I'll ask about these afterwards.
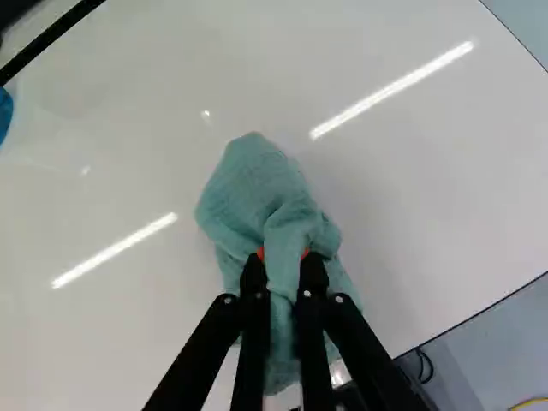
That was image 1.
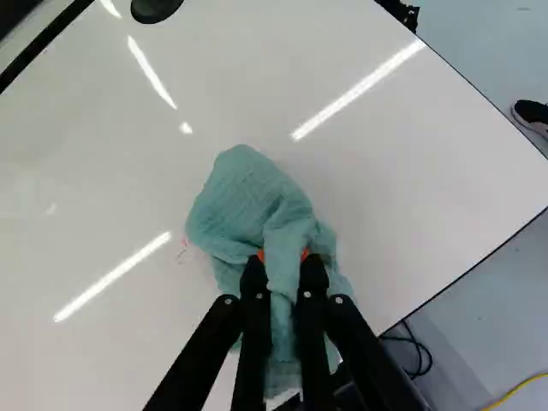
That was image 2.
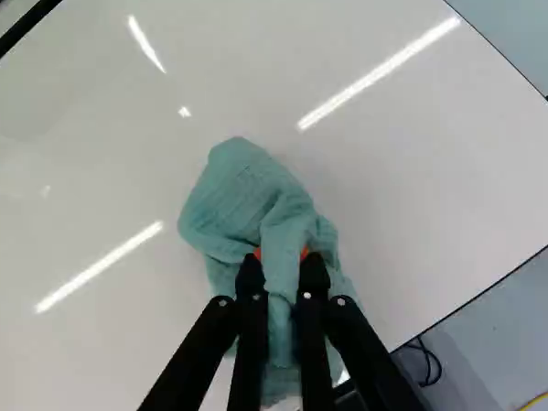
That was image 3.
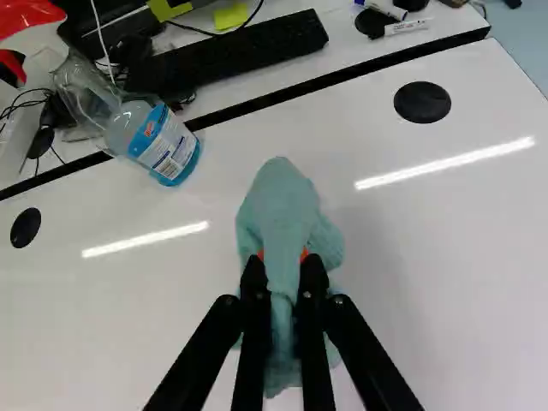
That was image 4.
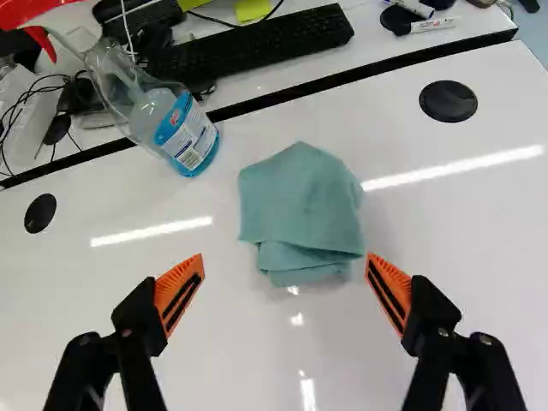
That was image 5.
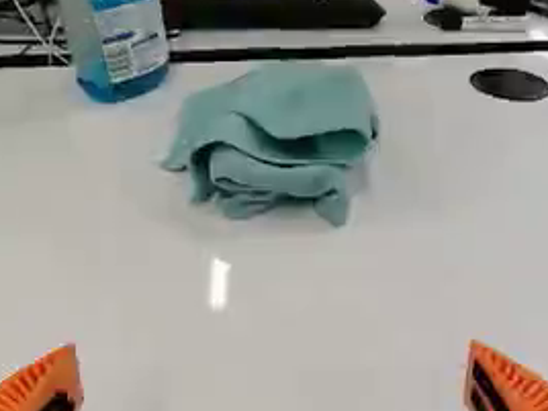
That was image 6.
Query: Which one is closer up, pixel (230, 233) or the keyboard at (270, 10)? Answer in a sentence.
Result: Pixel (230, 233) is nearer.
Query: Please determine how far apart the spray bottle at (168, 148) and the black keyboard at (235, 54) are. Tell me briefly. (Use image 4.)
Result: approx 26.2 centimeters
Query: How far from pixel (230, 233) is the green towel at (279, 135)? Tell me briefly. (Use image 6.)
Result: approx 8.7 centimeters
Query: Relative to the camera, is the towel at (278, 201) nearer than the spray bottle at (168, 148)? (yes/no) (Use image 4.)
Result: yes
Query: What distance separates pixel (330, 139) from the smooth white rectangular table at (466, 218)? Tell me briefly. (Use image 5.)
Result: 23.6 centimeters or so.
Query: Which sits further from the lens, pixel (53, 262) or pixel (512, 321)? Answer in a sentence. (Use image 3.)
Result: It would be pixel (512, 321).
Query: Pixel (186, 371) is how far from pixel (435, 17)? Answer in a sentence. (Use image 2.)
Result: They're about 160.5 centimeters apart.
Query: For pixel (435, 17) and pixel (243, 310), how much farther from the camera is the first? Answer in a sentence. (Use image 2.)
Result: That's about 87.7 centimeters.
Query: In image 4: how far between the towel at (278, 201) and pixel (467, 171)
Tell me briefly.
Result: approx 32.8 centimeters
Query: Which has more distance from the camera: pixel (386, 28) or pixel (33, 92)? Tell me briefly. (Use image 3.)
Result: Looks like pixel (33, 92).
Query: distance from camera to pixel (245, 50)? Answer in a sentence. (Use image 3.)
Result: It's about 24.5 centimeters away.
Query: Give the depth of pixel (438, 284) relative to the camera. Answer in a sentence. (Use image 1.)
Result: It's roughly 18.7 centimeters from the lens.
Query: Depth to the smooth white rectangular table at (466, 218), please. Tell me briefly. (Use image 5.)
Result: Roughly 28.7 centimeters.
